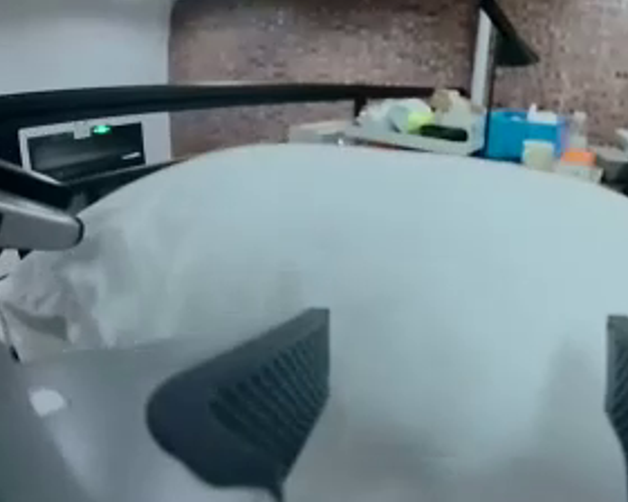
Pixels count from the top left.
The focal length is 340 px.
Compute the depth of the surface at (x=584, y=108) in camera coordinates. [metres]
1.899 m
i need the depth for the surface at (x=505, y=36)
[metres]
0.658 m
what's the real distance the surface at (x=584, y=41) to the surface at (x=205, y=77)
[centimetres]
531.2 cm
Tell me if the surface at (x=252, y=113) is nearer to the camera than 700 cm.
yes
